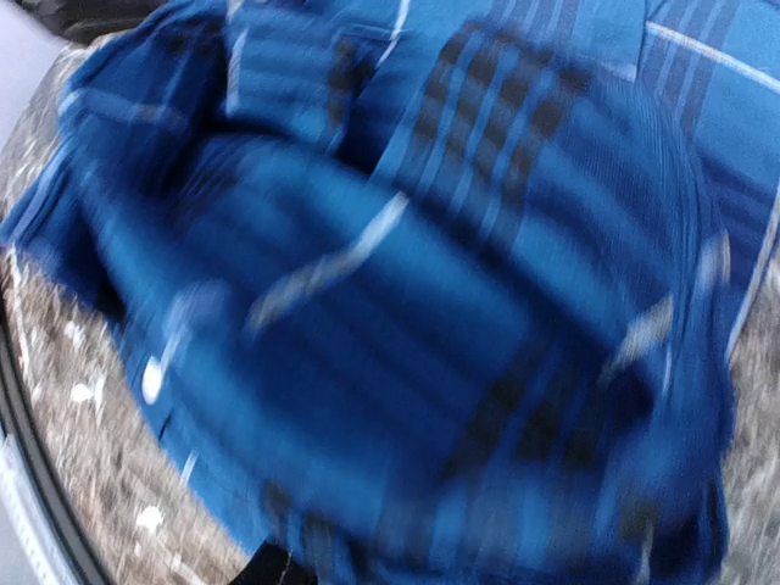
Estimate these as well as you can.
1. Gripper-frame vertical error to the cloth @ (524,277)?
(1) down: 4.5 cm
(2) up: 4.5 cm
2
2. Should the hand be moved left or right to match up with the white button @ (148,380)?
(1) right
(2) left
2
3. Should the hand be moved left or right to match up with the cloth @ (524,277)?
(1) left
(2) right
2
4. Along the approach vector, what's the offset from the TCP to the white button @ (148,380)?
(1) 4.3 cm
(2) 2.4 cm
1
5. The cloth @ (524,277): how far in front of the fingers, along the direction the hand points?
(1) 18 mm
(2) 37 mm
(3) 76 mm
2
